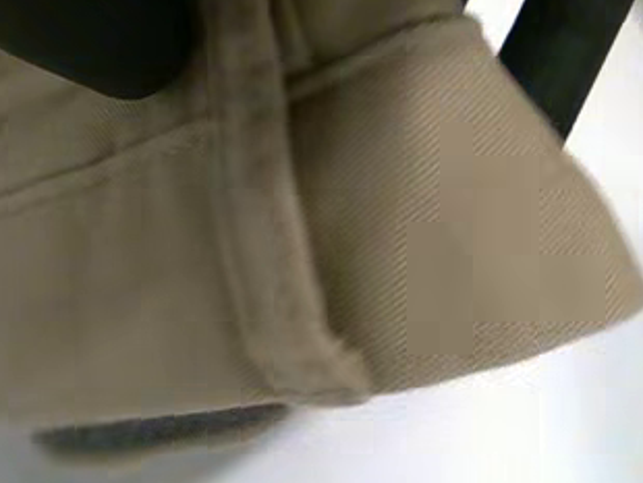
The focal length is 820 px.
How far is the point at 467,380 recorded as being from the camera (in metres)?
0.317

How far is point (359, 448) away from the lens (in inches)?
10.56

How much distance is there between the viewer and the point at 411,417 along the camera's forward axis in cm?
29.0

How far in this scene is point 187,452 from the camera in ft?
0.738

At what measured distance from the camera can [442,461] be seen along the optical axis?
0.293 m

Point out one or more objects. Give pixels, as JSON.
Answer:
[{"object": "cloth", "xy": [295, 218]}]

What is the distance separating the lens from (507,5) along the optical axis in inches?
18.68

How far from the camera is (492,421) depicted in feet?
1.044
